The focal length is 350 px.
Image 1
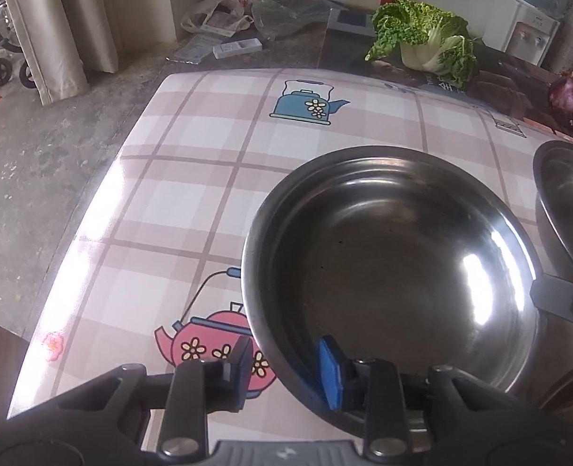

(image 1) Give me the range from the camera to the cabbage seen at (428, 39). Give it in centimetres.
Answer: 38.9
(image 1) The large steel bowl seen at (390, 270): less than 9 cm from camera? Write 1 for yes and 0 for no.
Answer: 0
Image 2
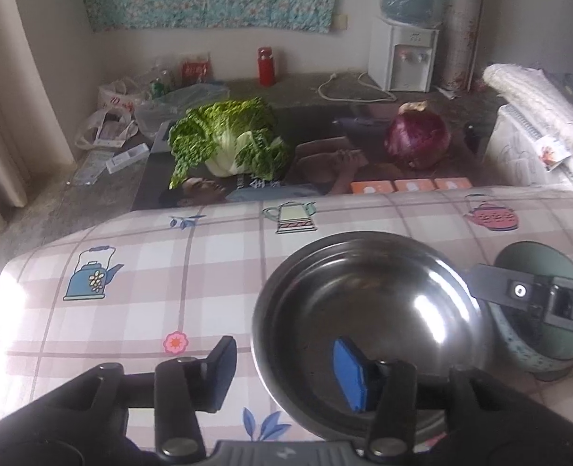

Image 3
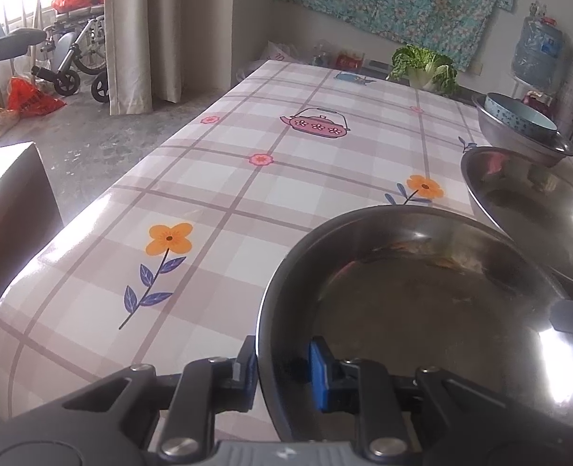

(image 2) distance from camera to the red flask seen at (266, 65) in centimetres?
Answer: 164.4
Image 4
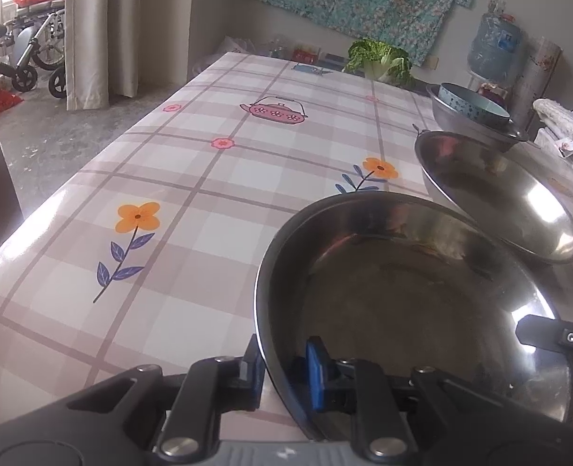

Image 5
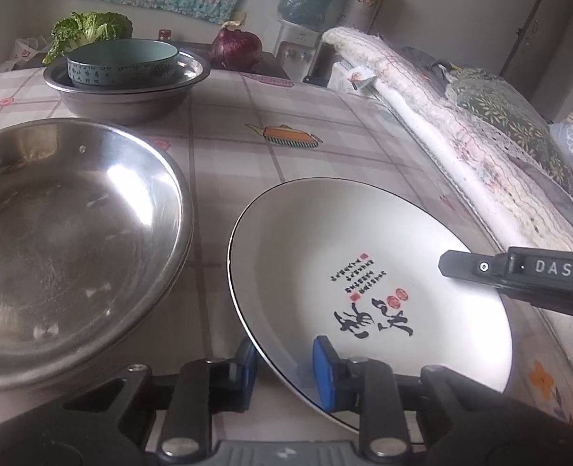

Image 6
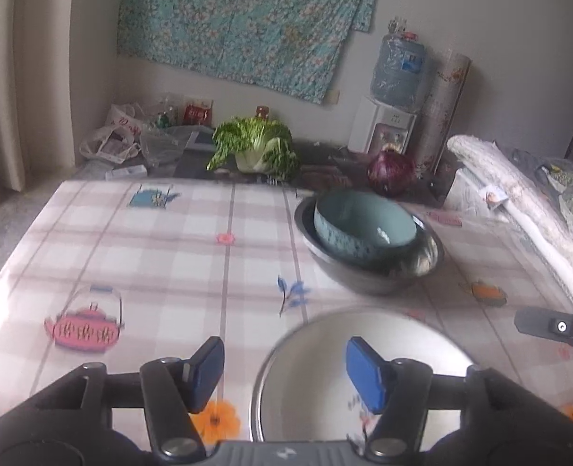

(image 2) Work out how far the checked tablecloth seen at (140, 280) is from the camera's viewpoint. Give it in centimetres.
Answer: 31.4
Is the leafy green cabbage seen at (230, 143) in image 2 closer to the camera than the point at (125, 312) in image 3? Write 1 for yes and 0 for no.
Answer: 0
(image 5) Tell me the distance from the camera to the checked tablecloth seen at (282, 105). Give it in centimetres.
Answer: 41.1
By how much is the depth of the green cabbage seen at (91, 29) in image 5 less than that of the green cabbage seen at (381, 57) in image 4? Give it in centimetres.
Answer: 20.8
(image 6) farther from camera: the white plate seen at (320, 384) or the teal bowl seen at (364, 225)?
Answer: teal bowl
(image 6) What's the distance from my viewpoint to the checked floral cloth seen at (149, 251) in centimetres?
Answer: 34.9
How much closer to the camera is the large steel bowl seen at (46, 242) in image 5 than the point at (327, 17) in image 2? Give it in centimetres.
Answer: 136.5
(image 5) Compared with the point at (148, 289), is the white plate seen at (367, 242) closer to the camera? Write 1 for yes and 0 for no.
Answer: 0
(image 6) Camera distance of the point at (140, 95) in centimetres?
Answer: 182.1
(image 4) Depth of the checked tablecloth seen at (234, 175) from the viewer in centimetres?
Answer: 27.6
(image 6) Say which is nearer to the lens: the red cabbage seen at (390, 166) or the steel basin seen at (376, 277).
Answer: steel basin
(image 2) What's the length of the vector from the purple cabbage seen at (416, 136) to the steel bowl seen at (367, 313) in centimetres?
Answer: 28.5
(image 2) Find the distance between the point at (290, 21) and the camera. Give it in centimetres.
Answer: 155.3
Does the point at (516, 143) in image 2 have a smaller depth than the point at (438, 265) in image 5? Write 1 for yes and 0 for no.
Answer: 0
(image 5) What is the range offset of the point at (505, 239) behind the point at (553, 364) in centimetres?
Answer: 11.9
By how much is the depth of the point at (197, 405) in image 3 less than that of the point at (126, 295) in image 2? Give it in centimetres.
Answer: 22.8
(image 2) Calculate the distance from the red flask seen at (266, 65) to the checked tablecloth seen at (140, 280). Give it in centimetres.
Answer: 160.0
